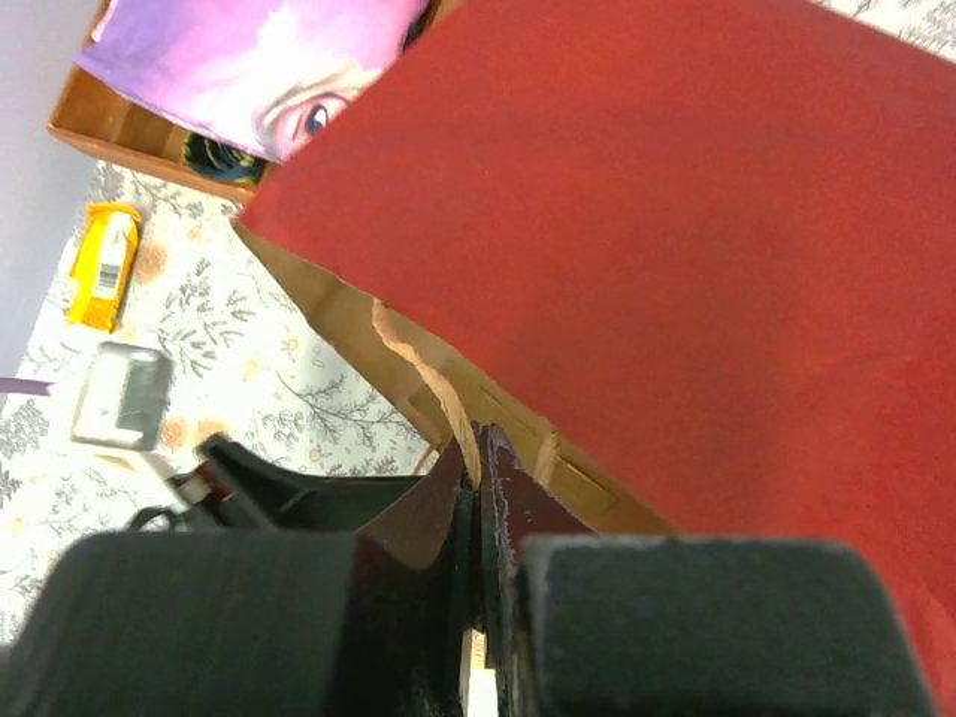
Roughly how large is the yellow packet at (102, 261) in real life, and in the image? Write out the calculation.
True size ≈ 11.1 cm
Edge pixels: (86, 324), (119, 203)
Size in the image = sqrt((119 - 86)^2 + (324 - 203)^2) = 125 px
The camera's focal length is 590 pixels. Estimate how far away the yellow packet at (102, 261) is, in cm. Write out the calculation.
Depth = focal length * true size / size in the image = 590 * 11.1 / 125 = 52.4 cm
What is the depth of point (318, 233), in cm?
19.2
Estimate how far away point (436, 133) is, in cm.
20.1
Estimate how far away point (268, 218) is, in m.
0.198
